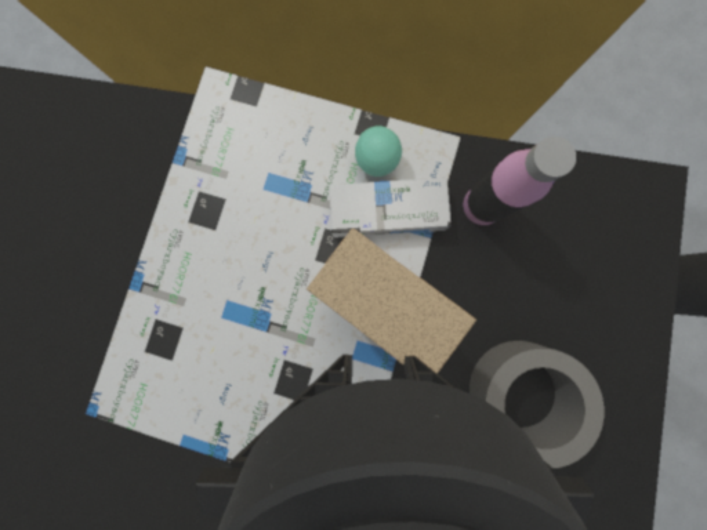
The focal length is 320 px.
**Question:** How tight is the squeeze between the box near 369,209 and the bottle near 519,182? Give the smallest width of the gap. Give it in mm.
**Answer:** 24 mm.

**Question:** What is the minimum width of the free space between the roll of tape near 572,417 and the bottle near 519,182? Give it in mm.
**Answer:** 133 mm.

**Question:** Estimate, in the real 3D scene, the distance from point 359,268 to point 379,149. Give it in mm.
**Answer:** 174 mm.

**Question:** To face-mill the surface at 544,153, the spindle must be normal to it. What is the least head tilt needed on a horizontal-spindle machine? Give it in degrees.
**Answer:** 90°.

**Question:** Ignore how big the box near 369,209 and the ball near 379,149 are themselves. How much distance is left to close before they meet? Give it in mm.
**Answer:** 8 mm.

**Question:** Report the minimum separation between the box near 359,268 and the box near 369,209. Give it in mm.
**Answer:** 22 mm.

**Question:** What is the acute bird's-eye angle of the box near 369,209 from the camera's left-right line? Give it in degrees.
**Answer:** 3°.

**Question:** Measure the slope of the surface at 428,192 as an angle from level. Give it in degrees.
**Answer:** 0°.

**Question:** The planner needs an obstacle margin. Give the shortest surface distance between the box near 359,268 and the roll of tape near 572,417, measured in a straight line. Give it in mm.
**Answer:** 84 mm.

